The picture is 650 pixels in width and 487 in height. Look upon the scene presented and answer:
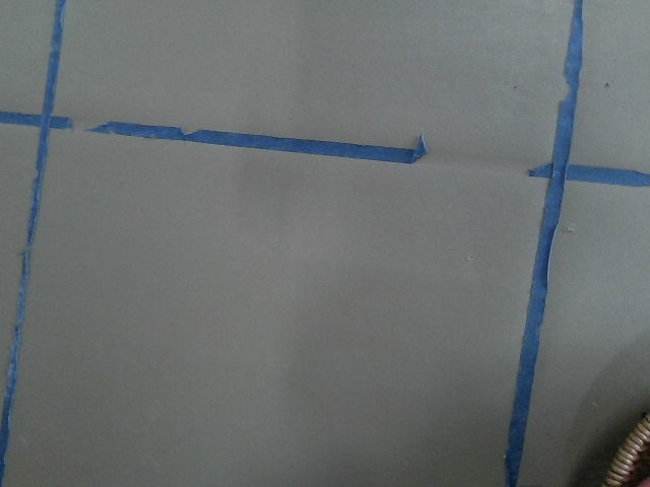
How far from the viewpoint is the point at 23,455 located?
38.9 cm

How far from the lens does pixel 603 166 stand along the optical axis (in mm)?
296

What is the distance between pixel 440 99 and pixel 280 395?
0.776ft

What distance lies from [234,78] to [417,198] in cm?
16.4

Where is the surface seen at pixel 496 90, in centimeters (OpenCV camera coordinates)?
(11.2, -10.0, 31.1)

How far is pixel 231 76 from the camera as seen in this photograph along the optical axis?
1.156 ft

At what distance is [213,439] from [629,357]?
29.0cm

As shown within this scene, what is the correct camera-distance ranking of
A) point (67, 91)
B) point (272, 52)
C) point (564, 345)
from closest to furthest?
point (564, 345), point (272, 52), point (67, 91)

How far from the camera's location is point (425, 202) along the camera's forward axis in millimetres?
320

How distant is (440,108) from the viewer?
1.046 ft

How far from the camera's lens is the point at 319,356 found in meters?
0.335

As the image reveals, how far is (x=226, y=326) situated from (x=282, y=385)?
6.0 centimetres

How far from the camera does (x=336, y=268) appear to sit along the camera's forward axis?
1.093ft

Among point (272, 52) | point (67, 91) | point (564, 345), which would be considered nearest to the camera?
point (564, 345)

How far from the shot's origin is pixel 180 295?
1.180ft

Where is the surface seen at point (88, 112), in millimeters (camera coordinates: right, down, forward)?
(-192, -105, 379)

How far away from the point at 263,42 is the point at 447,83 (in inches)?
5.42

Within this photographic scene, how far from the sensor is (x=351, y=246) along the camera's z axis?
0.331 meters

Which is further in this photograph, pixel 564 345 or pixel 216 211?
pixel 216 211

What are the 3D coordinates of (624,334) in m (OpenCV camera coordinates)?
(0.186, 0.058, 0.292)

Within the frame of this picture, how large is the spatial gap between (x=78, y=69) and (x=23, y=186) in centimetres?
10.8

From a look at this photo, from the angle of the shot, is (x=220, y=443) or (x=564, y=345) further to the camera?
(x=220, y=443)

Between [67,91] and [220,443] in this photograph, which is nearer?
[220,443]
